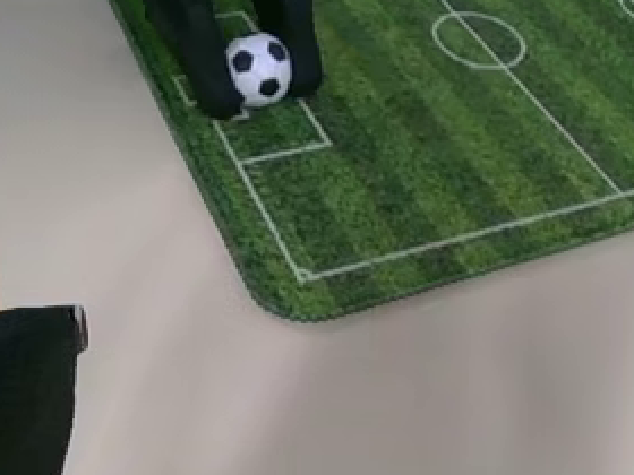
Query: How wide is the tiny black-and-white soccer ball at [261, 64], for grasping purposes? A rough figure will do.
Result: 19 millimeters
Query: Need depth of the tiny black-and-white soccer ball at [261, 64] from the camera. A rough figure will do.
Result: 270 millimeters
